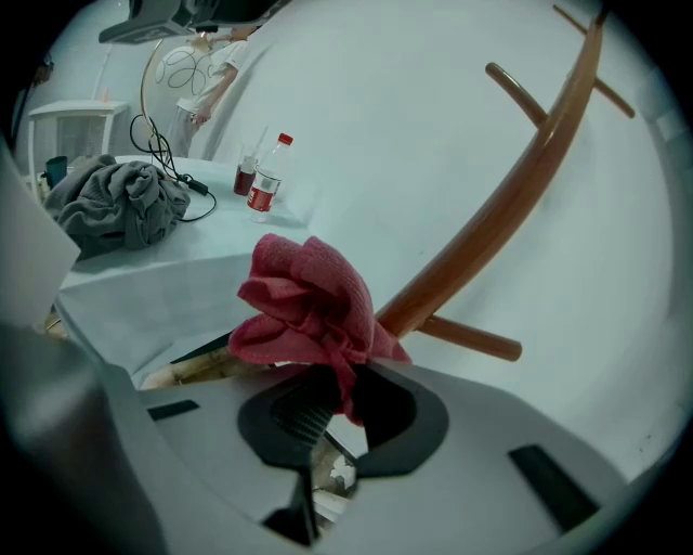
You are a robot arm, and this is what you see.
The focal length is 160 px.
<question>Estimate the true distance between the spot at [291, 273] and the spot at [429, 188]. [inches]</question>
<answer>14.3 inches.</answer>
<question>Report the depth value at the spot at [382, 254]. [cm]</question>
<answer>40.2 centimetres.</answer>
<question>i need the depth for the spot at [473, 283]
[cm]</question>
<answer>29.6 centimetres.</answer>
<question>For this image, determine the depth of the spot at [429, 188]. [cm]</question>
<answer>31.5 centimetres.</answer>
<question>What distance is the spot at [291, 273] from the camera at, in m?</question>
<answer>0.093 metres.</answer>
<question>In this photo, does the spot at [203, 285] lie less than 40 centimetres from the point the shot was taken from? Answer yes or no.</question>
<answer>Yes.</answer>
